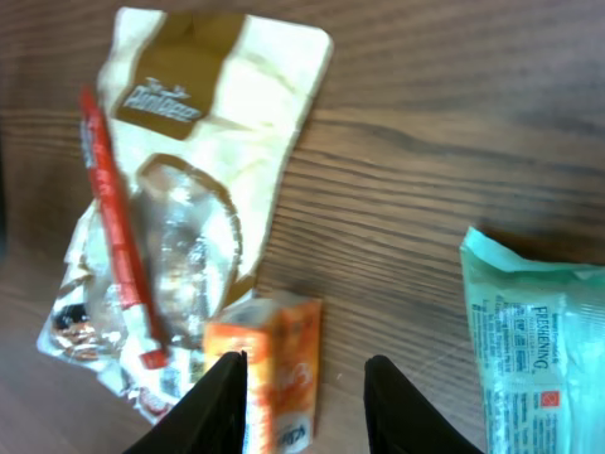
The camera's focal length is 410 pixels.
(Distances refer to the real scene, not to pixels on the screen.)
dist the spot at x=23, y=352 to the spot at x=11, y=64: 26.2 cm
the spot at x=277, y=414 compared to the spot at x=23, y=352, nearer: The spot at x=277, y=414
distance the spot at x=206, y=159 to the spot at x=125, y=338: 11.9 cm
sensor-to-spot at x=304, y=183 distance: 18.6 cm
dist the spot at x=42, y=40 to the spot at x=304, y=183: 25.9 cm
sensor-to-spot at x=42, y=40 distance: 30.6 cm
